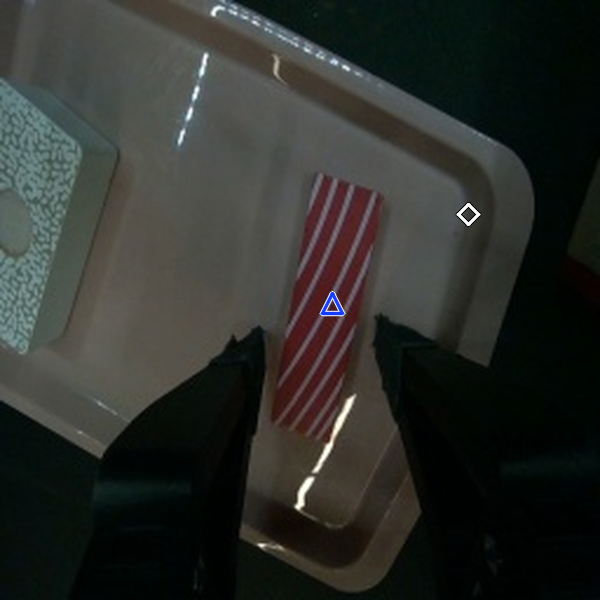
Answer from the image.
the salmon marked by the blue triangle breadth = 2.6 cm
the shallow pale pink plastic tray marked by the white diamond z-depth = 14.2 cm
